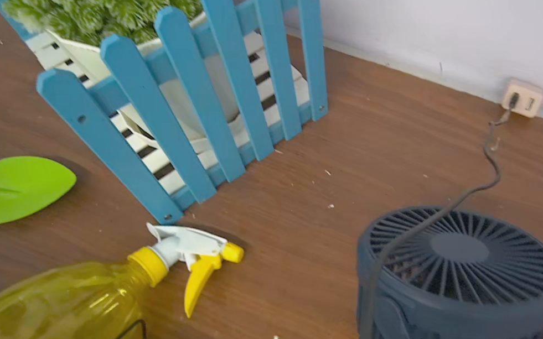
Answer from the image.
(1) Depth to the surface at (418,46), please. Report lengths in cm.
Solution: 44.9 cm
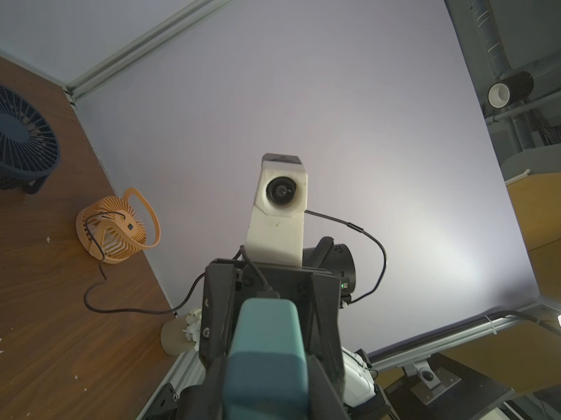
(2) Depth to the surface at (89,47), please. Report lengths in cm.
Solution: 54.9 cm
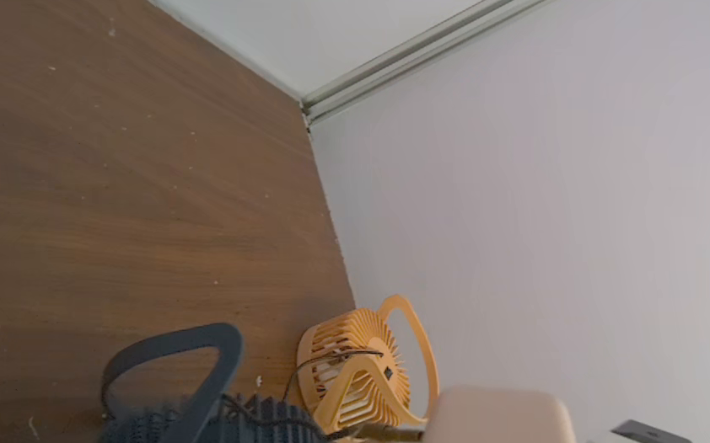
(3) Depth to the surface at (508,335), please. Report lengths in cm.
Solution: 68.2 cm
